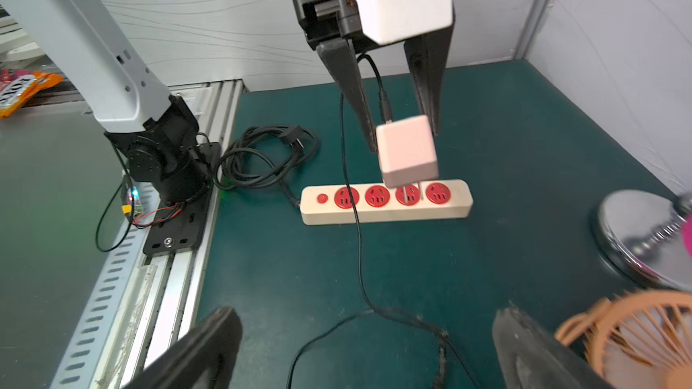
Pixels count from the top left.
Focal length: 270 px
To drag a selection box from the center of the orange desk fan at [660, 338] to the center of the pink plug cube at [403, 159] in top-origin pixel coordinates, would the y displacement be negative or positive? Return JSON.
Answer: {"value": "negative"}
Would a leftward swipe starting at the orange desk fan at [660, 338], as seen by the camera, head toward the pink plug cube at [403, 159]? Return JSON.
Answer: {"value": "yes"}
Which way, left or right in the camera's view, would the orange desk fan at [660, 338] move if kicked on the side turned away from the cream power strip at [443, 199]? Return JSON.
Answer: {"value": "left"}
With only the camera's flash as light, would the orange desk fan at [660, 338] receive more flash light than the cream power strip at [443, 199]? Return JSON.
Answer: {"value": "yes"}
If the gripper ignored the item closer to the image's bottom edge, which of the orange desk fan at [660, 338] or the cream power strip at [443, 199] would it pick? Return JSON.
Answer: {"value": "the cream power strip"}
